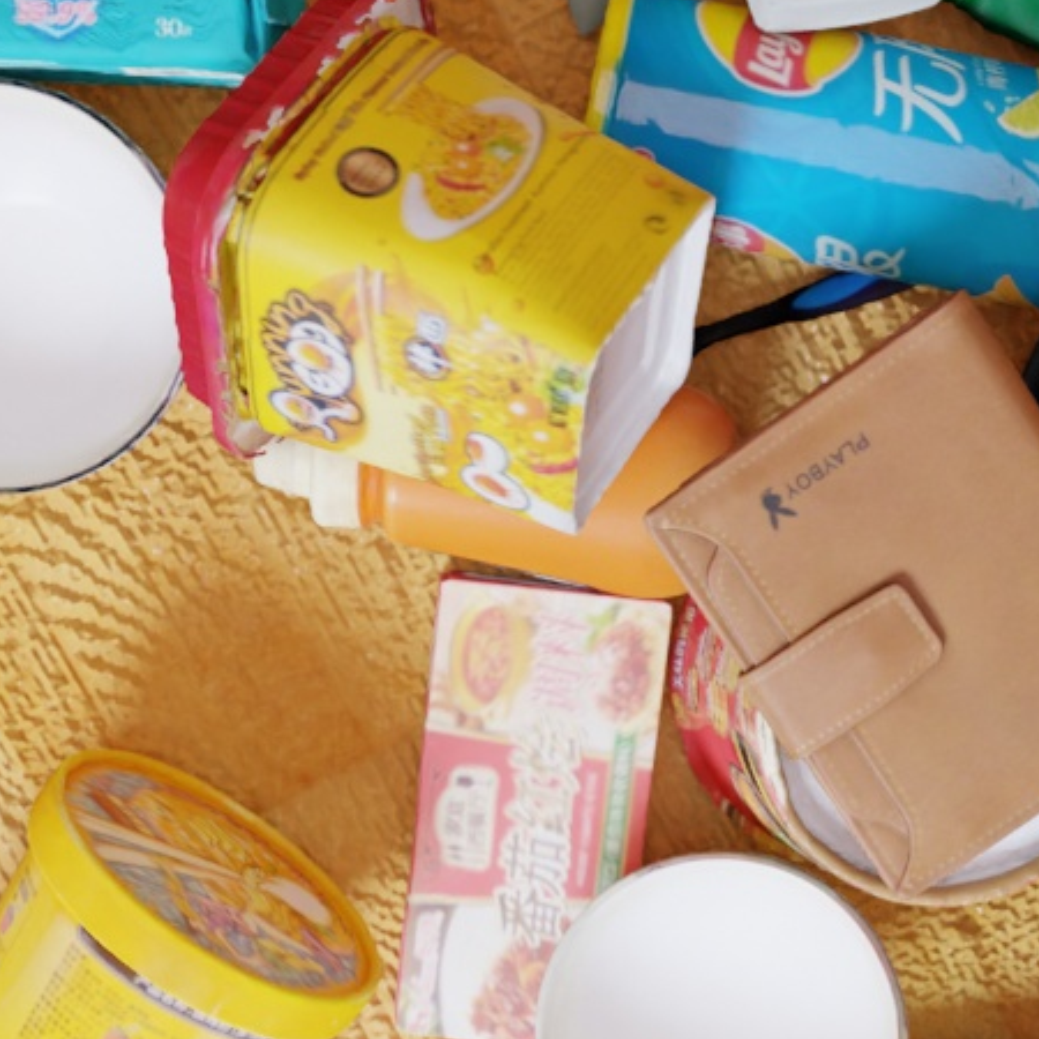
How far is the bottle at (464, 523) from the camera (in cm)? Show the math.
Endpoints: (260, 484), (732, 423)
Actual size ≈ 14.8 cm
Size in the image = √((732 - 260)² + (484 - 423)²) = 476 px
Focal length ≈ 2120 px
Distance = focal length · actual size / size in the image = 2120 · 14.8 / 476 = 65.9 cm
